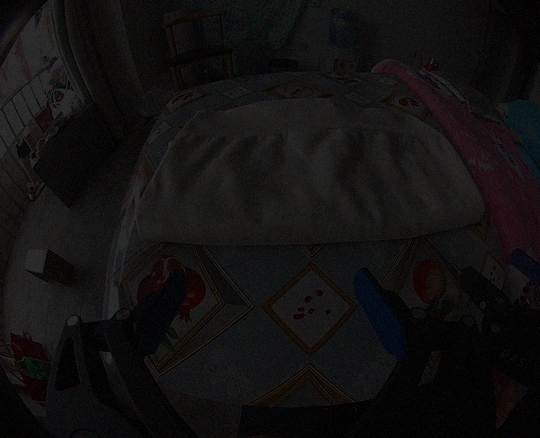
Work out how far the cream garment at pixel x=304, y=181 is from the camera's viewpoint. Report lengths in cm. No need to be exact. about 23 cm
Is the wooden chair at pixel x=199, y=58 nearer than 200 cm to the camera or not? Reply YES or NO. YES
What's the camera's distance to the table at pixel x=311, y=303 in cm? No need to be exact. about 18 cm
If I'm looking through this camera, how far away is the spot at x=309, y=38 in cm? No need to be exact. about 133 cm
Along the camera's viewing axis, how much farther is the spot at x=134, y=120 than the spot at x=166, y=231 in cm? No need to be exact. about 110 cm
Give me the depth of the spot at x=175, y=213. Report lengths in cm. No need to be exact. about 21 cm
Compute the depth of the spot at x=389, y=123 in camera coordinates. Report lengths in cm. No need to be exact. about 30 cm
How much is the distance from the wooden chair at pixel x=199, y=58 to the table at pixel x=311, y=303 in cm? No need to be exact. about 137 cm
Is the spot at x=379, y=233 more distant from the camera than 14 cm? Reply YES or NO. YES
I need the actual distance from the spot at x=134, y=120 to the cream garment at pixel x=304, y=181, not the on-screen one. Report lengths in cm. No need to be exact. about 172 cm
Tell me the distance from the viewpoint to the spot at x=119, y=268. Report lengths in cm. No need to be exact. about 20 cm
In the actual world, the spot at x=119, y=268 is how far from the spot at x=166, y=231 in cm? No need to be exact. about 10 cm
